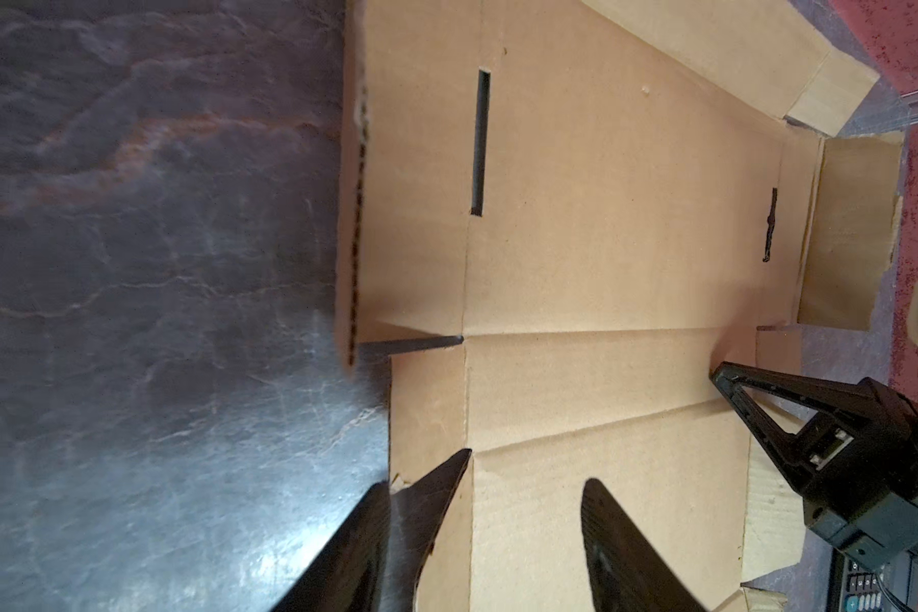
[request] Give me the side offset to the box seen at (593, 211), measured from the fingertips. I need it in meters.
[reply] right by 0.060
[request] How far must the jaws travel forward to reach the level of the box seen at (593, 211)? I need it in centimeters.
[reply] 12.3
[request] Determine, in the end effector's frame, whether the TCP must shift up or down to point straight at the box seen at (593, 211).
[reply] up
